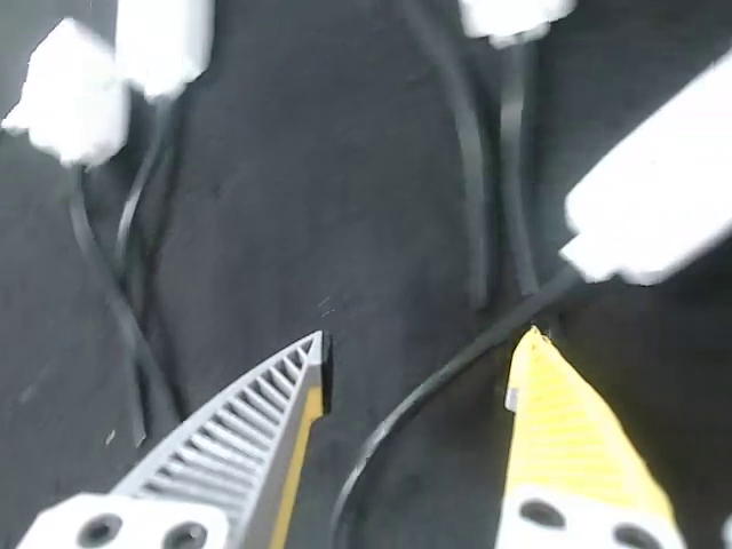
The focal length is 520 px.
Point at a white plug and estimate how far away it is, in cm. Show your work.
Position in the image: (662, 196)
Edges: (630, 134), (718, 238)
Size in the image = sqrt((718 - 630)^2 + (238 - 134)^2) = 136 px
Real size: about 3.3 cm
Distance from the camera = focal length * real size / size in the image = 520 * 3.3 / 136 = 12.6 cm
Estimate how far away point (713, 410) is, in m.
0.12
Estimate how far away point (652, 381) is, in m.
0.13
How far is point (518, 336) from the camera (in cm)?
14.4
